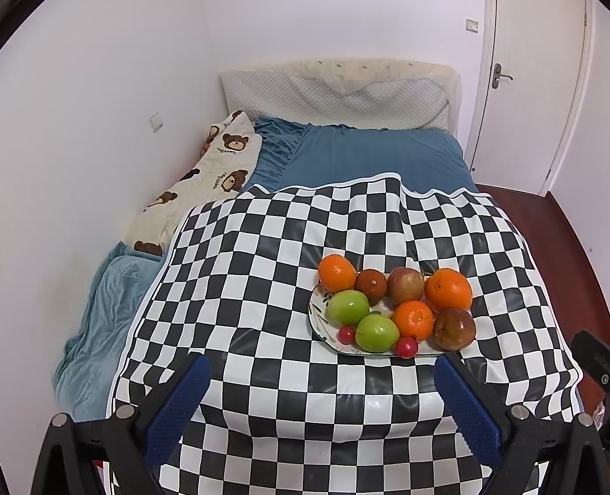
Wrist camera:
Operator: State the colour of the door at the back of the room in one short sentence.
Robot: The door is white.
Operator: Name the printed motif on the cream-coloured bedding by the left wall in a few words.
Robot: Brown teddy bear faces
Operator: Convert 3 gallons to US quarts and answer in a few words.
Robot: 12 US quarts
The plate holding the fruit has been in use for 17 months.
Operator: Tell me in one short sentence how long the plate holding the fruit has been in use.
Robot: The plate has been in use for 17 months.
Operator: Compare the teddy-bear quilt at (203, 181) with the white patterned plate at (319, 316): which one is closer to the camera? Reply in plain English.
Robot: When the teddy-bear quilt at (203, 181) and the white patterned plate at (319, 316) are compared by distance to the camera, the closer is the white patterned plate.
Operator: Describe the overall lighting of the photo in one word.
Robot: Bright
Operator: how much further back is point (257, 53) compared to the red apple at (406, 285)
[feet] Reply in plain English.
Robot: The camera's distance to point (257, 53) is greater than its distance to the red apple at (406, 285) by 3 feet.
